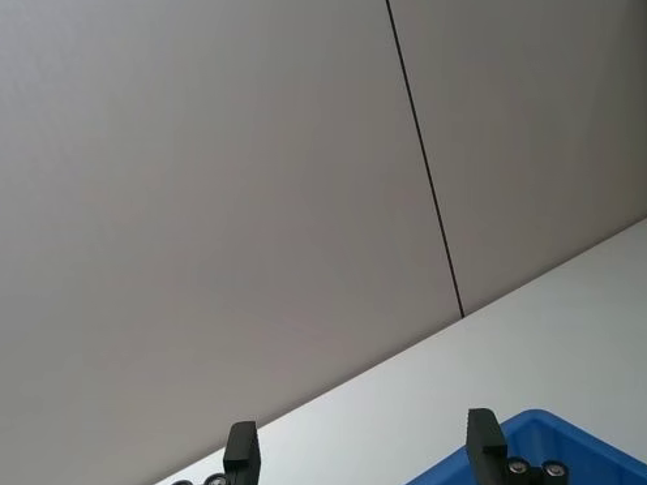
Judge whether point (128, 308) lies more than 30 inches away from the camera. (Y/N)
N

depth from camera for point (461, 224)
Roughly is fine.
24 inches

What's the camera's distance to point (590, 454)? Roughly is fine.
12 inches

